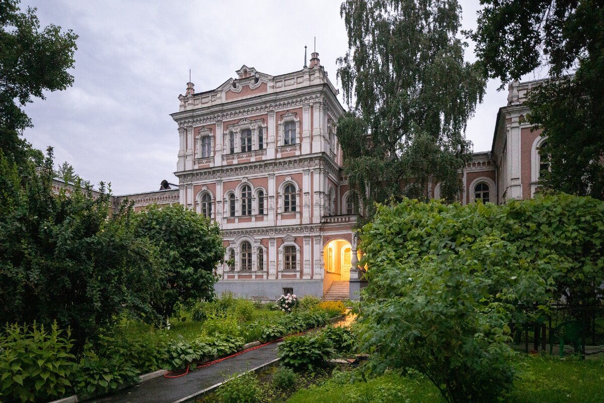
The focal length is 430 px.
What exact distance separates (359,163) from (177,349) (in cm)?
1582

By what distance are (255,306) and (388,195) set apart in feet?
30.4

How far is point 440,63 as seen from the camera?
22625 mm

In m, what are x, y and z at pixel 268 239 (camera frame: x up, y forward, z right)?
(-2.75, 30.97, -2.46)

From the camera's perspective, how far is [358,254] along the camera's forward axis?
30.1m

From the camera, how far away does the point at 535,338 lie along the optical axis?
902 centimetres

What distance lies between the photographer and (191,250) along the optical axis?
599 inches

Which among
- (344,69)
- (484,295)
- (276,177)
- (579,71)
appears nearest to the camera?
(484,295)

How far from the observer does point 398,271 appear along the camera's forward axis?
5559 mm

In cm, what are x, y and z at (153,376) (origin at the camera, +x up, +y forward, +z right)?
(-362, 889, -309)

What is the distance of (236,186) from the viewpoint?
1281 inches

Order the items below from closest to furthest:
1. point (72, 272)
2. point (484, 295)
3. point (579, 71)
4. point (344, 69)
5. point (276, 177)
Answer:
point (484, 295)
point (72, 272)
point (579, 71)
point (344, 69)
point (276, 177)

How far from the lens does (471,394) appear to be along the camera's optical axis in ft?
18.3

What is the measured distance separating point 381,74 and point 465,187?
10.6 meters

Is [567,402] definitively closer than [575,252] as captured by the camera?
Yes

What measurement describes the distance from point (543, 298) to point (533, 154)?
19.2 metres

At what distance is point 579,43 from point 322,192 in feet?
67.6

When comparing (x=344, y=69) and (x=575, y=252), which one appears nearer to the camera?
(x=575, y=252)

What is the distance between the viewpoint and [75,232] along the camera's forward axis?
26.5ft

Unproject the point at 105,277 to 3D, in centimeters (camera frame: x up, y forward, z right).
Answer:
(-147, 824, -378)

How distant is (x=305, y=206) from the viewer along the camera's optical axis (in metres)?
30.0

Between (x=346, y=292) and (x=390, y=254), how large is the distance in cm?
2114

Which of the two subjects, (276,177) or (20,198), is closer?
(20,198)
